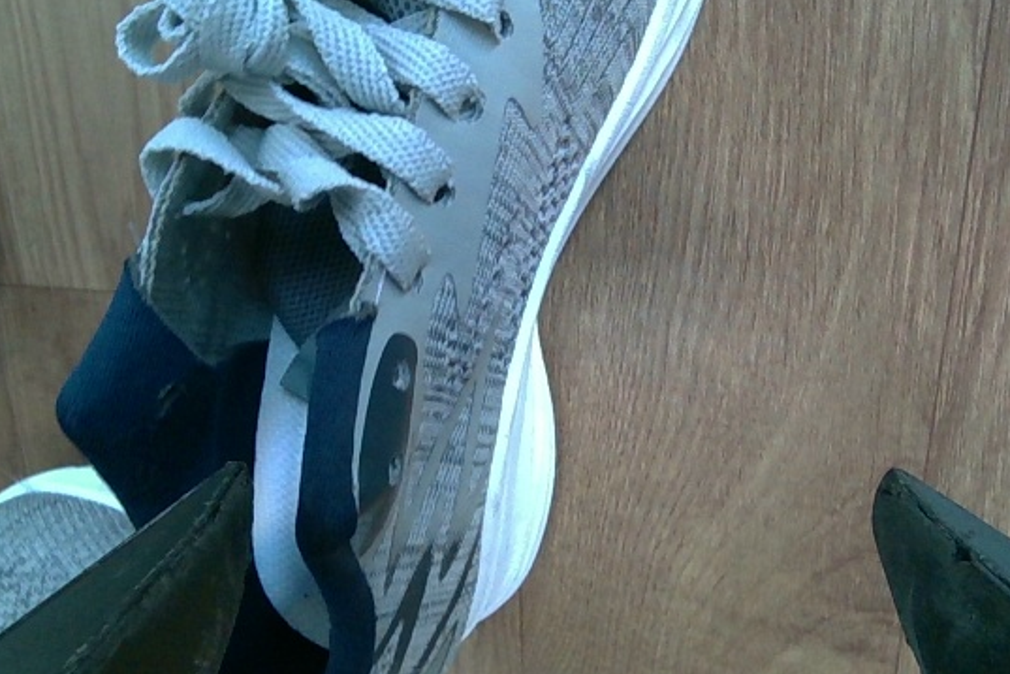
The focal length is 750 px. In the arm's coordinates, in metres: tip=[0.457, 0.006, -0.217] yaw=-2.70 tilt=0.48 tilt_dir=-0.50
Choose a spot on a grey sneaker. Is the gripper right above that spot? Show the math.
Grey sneaker: pixel (429, 49)
Where the gripper would land: (648, 349)
Gap right in the image ≈ -0.023 m
Gap up in the image ≈ 0.059 m
Image right, in the arm's axes = (cos(yaw), sin(yaw)) = (cos(-2.70), sin(-2.70)) = (-0.904, -0.427)
Image up, in the arm's axes = (-sin(yaw), cos(yaw)) = (0.427, -0.904)
Move = gap right · image right + gap up · image up = -0.023 · (-0.904, -0.427) + 0.059 · (0.427, -0.904) = (0.046, -0.044) m
Goal = tip + move = (0.457, 0.006) + (0.046, -0.044) = (0.503, -0.038) m
Length of the move = √(0.046² + (-0.044)²) = 0.064 m
Lined up (within 0.02 m)? 0.064 ≥ 0.02, so no
